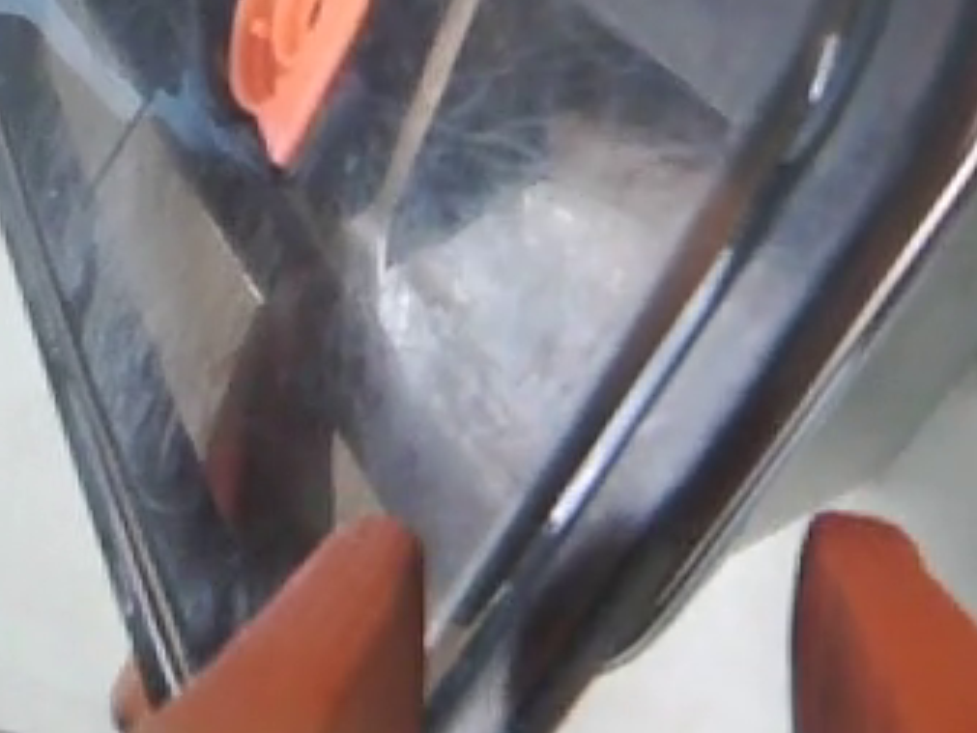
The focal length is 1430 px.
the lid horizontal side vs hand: Left
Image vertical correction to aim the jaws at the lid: Up
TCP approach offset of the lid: 37 mm
